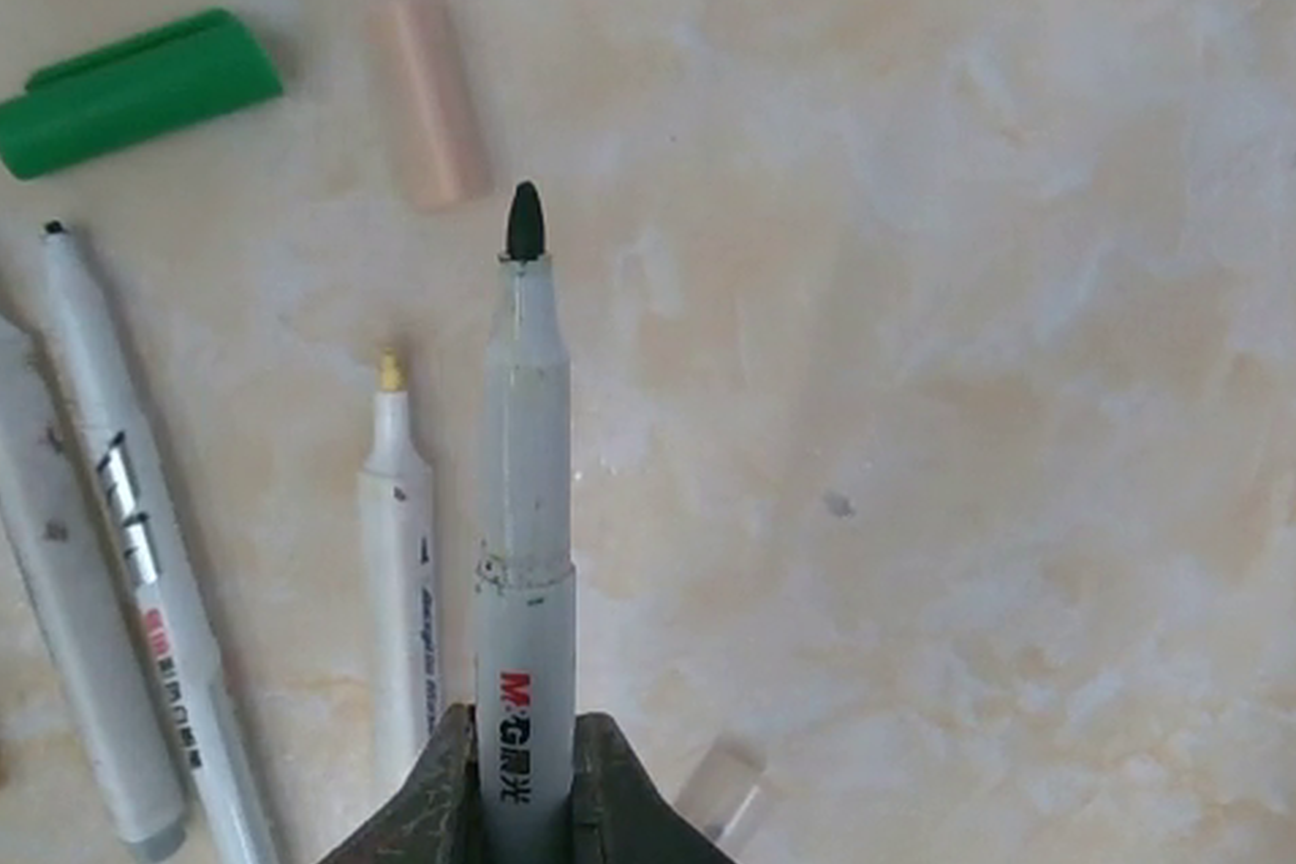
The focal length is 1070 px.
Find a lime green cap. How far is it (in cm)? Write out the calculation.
Position in the image: (180, 74)
Opposite edges: (113, 45), (145, 140)
Size in the image = sqrt((145 - 113)^2 + (140 - 45)^2) = 100 px
Actual size: about 1.4 cm
Depth = focal length * actual size / size in the image = 1070 * 1.4 / 100 = 15.0 cm
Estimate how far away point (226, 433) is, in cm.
17.9
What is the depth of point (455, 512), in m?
0.190
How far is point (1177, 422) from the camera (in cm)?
20.8
